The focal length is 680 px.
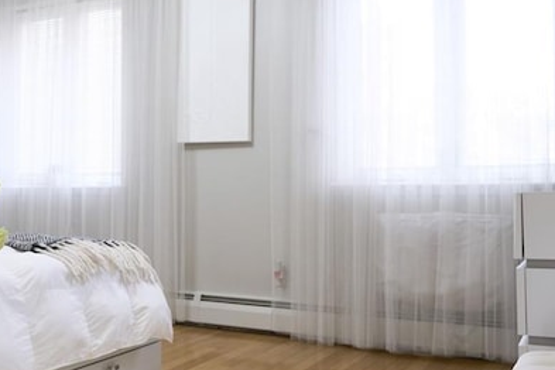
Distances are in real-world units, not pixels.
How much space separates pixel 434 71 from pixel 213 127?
136 centimetres

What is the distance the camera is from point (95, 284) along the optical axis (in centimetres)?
237

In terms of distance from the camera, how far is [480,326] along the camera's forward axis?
344 cm

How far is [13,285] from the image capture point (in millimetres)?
2049

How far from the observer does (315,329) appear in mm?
3764

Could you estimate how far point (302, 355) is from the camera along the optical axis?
138 inches

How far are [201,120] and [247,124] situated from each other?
1.07 ft

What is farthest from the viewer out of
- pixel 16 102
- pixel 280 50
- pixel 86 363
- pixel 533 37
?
pixel 16 102

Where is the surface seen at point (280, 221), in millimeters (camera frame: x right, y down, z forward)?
(14, 206, 3904)

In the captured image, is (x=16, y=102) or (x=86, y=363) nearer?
(x=86, y=363)

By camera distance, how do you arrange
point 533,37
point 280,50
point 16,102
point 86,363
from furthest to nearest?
point 16,102 > point 280,50 > point 533,37 > point 86,363

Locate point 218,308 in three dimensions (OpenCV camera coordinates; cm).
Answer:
(-36, 76, 414)

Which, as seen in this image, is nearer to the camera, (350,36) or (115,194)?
(350,36)

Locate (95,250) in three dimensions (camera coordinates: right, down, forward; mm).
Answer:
(-667, 241, 2438)

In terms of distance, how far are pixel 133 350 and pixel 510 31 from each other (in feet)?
7.69

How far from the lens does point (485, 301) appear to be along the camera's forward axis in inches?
134

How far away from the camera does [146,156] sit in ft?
14.1

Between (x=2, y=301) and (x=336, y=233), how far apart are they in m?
2.09

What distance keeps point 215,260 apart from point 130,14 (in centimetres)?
171

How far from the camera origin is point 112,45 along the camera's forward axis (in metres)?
4.47

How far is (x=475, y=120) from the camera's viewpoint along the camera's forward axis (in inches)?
137

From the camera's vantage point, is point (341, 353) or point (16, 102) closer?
point (341, 353)

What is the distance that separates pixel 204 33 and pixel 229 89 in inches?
16.1
